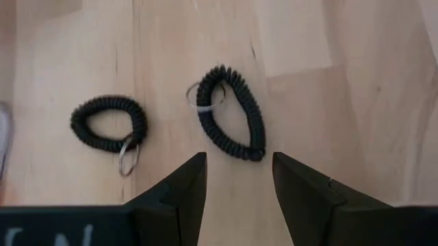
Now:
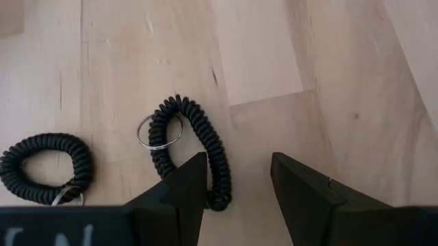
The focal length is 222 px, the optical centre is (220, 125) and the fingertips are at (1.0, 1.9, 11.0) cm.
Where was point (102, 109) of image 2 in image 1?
[154, 77]
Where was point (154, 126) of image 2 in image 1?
[201, 91]
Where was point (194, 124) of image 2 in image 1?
[236, 90]
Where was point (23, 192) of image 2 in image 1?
[92, 142]
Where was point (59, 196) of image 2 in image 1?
[126, 145]
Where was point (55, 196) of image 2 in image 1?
[119, 146]
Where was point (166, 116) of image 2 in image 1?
[212, 83]
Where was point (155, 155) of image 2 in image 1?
[201, 116]
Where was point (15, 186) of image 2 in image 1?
[85, 137]
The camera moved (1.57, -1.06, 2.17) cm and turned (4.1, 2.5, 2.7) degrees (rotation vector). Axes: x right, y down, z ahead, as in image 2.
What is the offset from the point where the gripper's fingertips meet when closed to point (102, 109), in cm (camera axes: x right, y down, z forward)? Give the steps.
Same point in image 1: (154, 77)
Lens distortion: small
Without the rotation = (154, 77) rotated by (-4.1, -2.5, -2.7) degrees = (142, 96)
Disparity in x = 142 - 102 = 40 px
Pixels from centre = 142 - 220 = -78 px
Depth = (focal length × move right - pixels from centre × move ahead) / disparity = (222 × 1.57 - (-78) × 2.17) / 40 = (348.54 - (-169.26)) / 40 = 517.8 / 40 = 12.9 cm
Right of the camera = (x - centre x) × depth / focal length = (102 - 220) × 12.9 / 222 = -6.9 cm
Down from the camera = (y - centre y) × depth / focal length = (109 - 125) × 12.9 / 222 = -0.9 cm
From the fingertips = (right, down, depth) - fingertips = (-6.9, -0.9, 12.9) - (1.0, 1.9, 11.0) = (-7.9, -2.8, 1.9) cm
Is that point where the fingertips would close? no
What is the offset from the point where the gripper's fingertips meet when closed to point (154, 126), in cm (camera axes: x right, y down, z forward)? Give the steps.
Same point in image 1: (201, 91)
Lens distortion: small
Without the rotation = (201, 91) rotated by (-4.1, -2.5, -2.7) degrees = (190, 108)
Disparity in x = 190 - 154 = 36 px
Pixels from centre = 190 - 220 = -30 px
Depth = (focal length × move right - pixels from centre × move ahead) / disparity = (222 × 1.57 - (-30) × 2.17) / 36 = (348.54 - (-65.1)) / 36 = 413.64 / 36 = 11.5 cm
Right of the camera = (x - centre x) × depth / focal length = (154 - 220) × 11.5 / 222 = -3.4 cm
Down from the camera = (y - centre y) × depth / focal length = (126 - 125) × 11.5 / 222 = 0.1 cm
From the fingertips = (right, down, depth) - fingertips = (-3.4, 0.1, 11.5) - (1.0, 1.9, 11.0) = (-4.4, -1.8, 0.5) cm
Is that point where the fingertips would close? maybe
